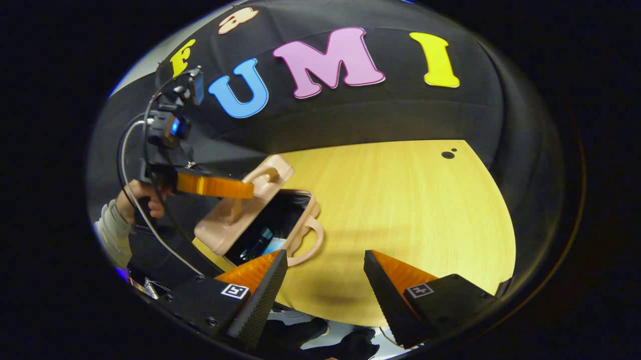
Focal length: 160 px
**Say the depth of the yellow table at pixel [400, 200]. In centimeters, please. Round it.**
43 cm.

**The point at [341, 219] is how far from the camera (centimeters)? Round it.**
45 cm.

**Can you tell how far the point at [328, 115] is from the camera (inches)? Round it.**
25 in.

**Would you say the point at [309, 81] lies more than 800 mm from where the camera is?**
No.

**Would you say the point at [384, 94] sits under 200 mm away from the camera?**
No.

